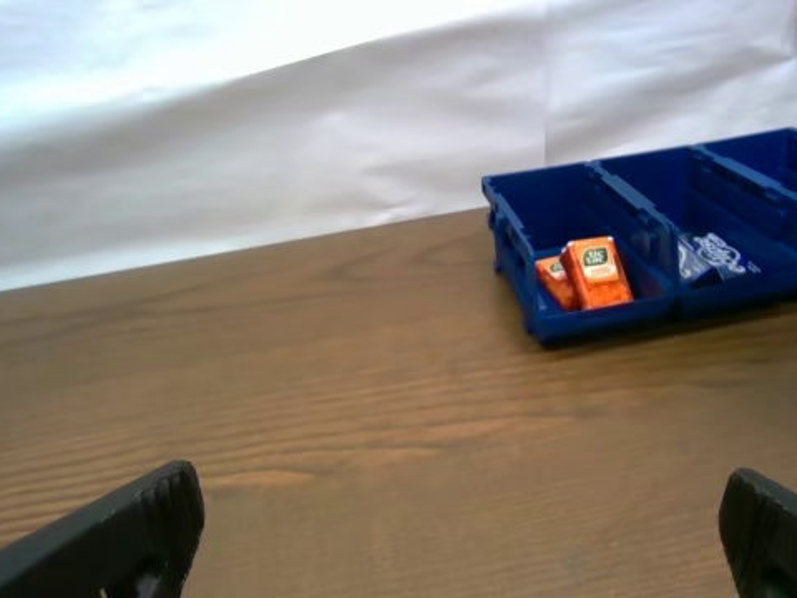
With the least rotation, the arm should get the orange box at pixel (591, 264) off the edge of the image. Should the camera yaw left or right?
left
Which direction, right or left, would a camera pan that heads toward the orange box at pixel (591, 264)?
right
